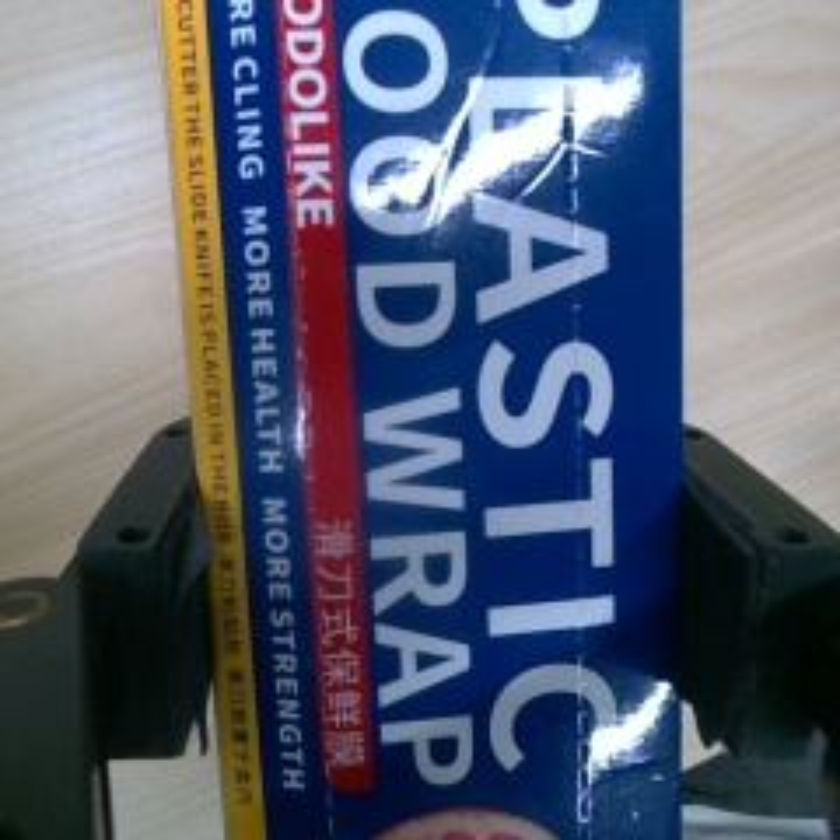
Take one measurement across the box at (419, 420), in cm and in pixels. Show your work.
Physical size: about 5.3 cm
Endpoints: (194, 420), (677, 420)
Size in pixels = 677 - 194 = 483 px
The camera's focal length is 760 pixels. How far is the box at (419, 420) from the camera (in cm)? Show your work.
Depth = focal length * physical size / size in pixels = 760 * 5.3 / 483 = 8.3 cm
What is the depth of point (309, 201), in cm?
7.7
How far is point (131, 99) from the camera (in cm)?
21.8
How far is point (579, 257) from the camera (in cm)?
8.0
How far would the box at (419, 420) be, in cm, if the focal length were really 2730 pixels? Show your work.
Depth = focal length * physical size / size in pixels = 2730 * 5.3 / 483 = 30.0 cm
